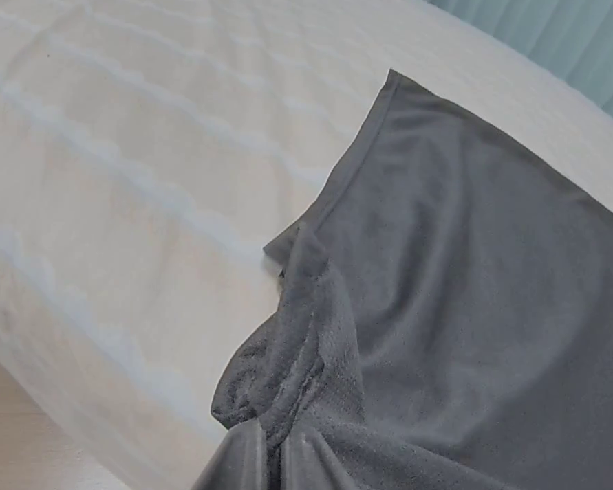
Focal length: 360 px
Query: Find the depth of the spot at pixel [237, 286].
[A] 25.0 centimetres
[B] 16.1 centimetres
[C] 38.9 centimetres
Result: B
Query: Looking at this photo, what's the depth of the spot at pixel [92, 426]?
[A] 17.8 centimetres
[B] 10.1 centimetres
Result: A
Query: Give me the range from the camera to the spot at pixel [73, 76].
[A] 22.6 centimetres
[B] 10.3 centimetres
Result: A
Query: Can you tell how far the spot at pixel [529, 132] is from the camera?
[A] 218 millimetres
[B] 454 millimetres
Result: B
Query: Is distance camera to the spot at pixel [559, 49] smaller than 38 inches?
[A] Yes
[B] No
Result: B
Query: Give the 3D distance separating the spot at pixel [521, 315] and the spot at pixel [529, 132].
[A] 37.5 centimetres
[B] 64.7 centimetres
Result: A
